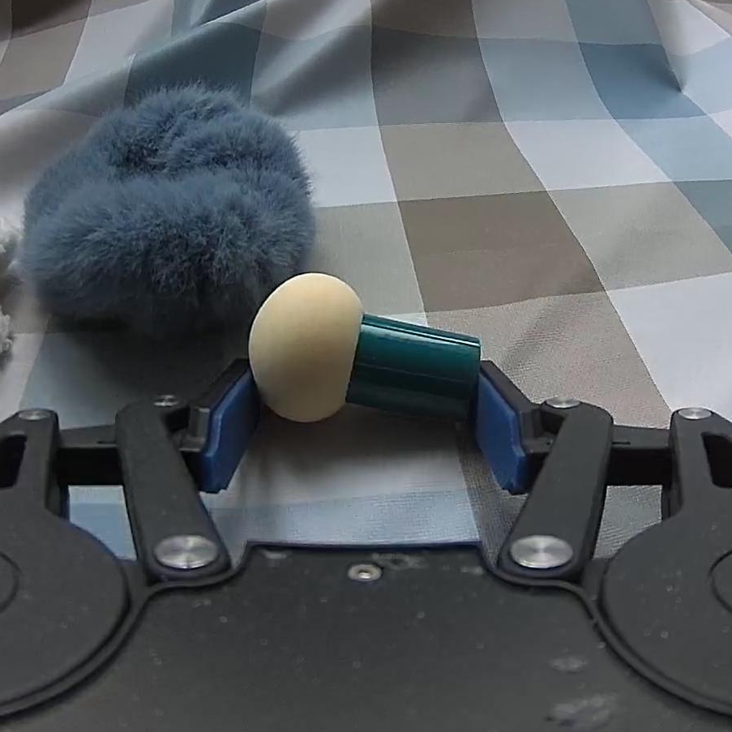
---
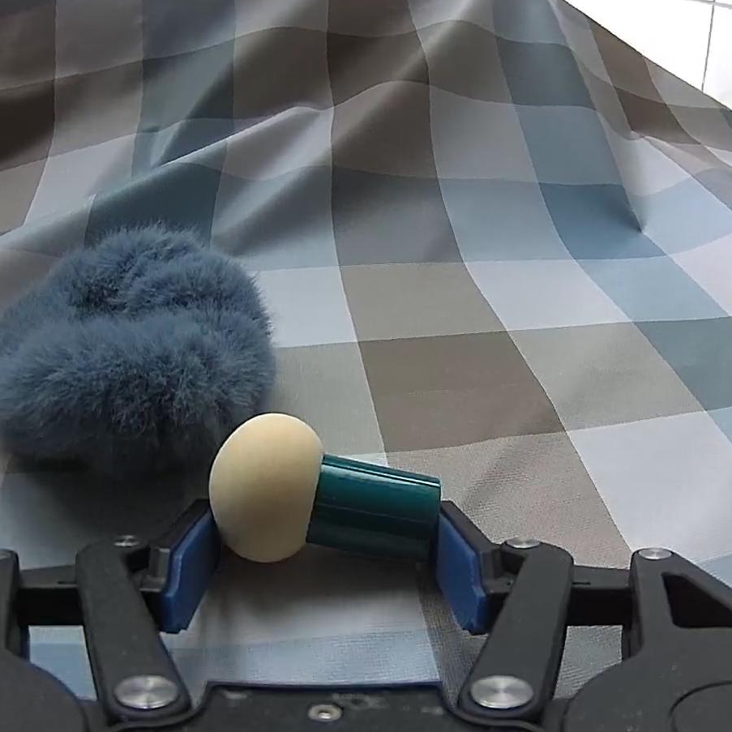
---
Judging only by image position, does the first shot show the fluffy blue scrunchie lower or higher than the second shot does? higher
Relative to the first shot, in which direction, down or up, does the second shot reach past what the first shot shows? up
